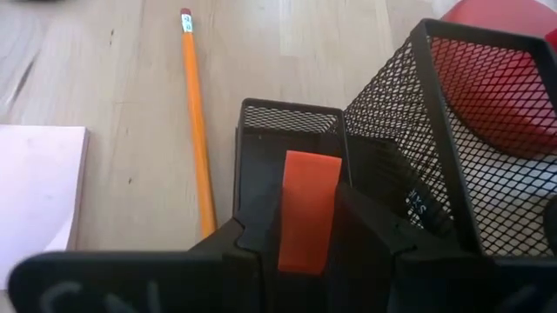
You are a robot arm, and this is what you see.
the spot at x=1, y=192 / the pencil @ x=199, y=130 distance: 9.1 cm
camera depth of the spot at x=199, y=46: 18.1 cm
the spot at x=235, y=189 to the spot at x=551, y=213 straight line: 21.9 cm
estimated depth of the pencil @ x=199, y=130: 15.8 cm
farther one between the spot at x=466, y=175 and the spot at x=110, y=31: The spot at x=466, y=175
